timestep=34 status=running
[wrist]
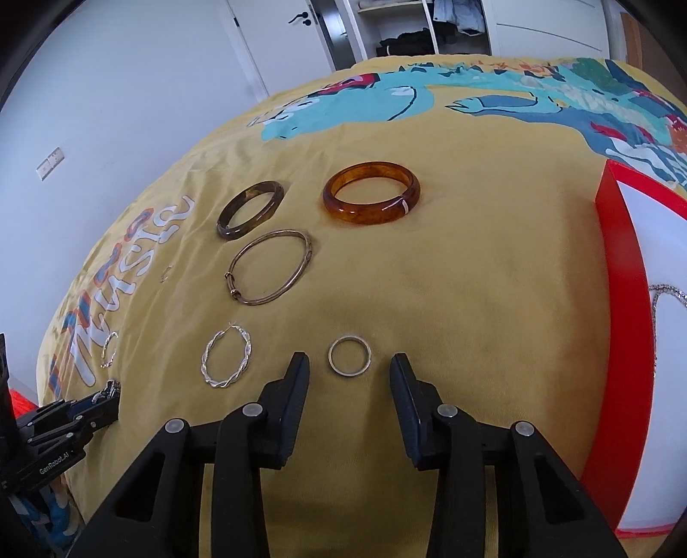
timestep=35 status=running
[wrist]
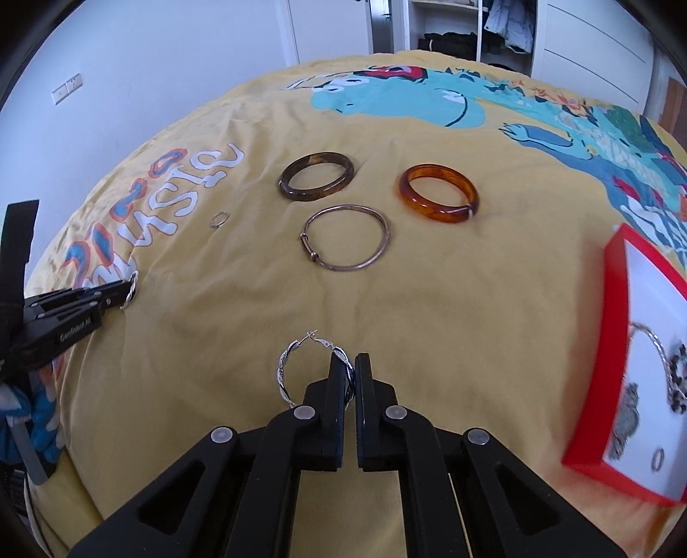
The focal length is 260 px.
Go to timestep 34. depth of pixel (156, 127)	1.08 meters
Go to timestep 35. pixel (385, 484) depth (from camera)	0.10 meters
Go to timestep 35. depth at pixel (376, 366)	0.14 meters
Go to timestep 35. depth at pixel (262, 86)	0.56 meters
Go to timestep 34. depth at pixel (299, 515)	0.08 meters
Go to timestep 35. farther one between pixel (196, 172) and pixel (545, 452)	pixel (196, 172)
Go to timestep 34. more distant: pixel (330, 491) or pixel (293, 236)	pixel (293, 236)
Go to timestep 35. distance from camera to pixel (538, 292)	0.15 meters
